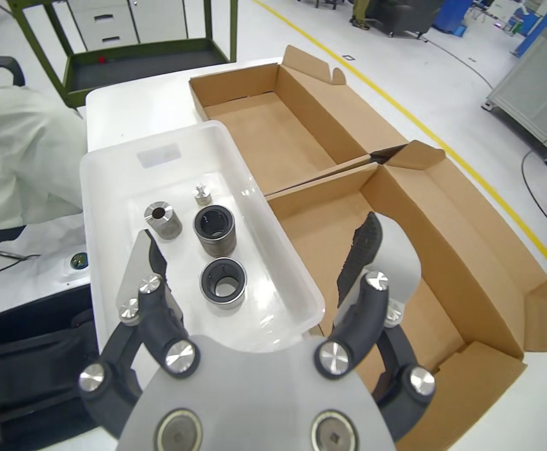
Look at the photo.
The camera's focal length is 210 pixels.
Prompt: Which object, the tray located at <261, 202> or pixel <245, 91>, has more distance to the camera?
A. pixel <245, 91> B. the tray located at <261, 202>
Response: A

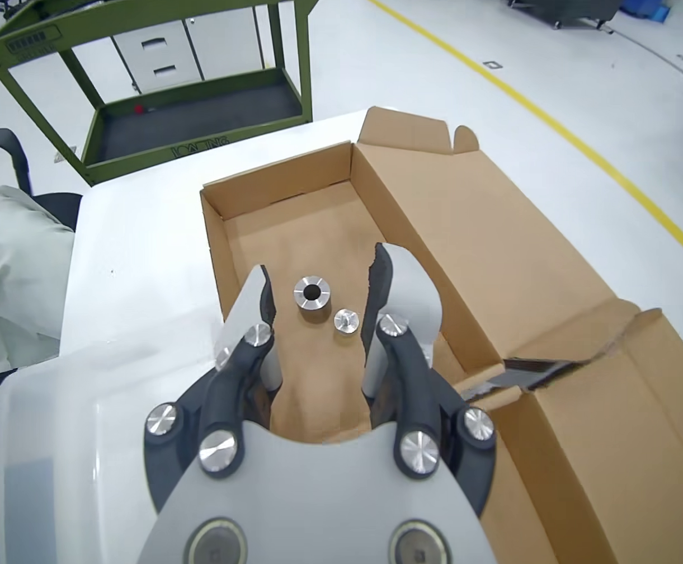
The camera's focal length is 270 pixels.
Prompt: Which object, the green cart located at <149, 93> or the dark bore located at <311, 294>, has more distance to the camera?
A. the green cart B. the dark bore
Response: A

